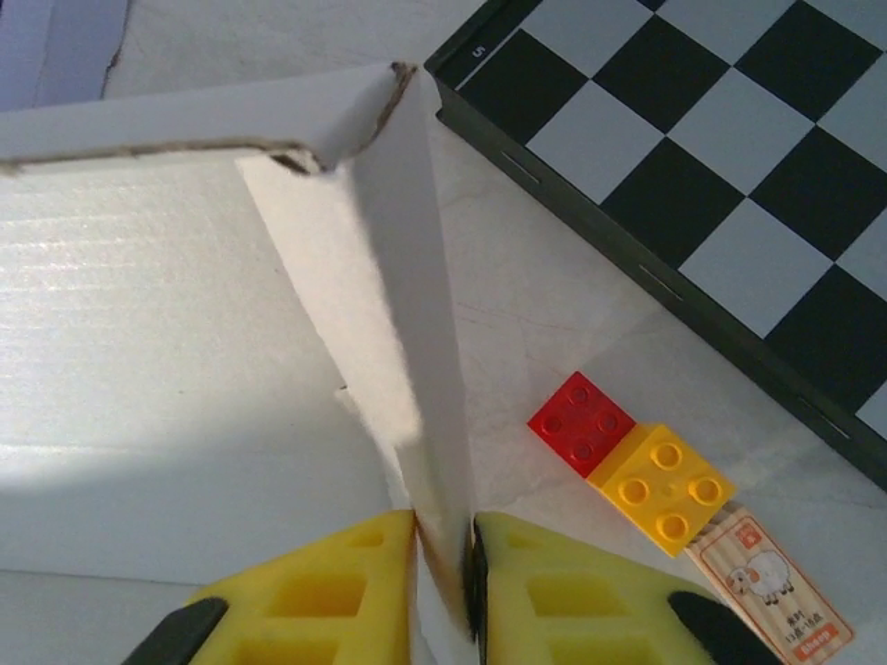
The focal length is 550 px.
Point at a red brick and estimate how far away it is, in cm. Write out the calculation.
Location: (584, 423)
Opposite edges: (556, 451), (607, 396)
Span in the image = √((607 − 556)² + (451 − 396)²) = 75 px
Real span ≈ 3.1 cm
Depth = focal length × real span ÷ span in the image = 550 × 3.1 ÷ 75 = 22.7 cm
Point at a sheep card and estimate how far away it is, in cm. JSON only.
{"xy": [761, 589], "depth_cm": 21.0}
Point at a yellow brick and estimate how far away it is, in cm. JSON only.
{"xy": [665, 485], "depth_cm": 18.0}
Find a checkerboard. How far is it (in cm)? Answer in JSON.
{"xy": [721, 180], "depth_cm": 21.2}
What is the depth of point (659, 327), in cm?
24.5
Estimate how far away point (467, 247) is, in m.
0.265
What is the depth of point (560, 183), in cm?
22.5
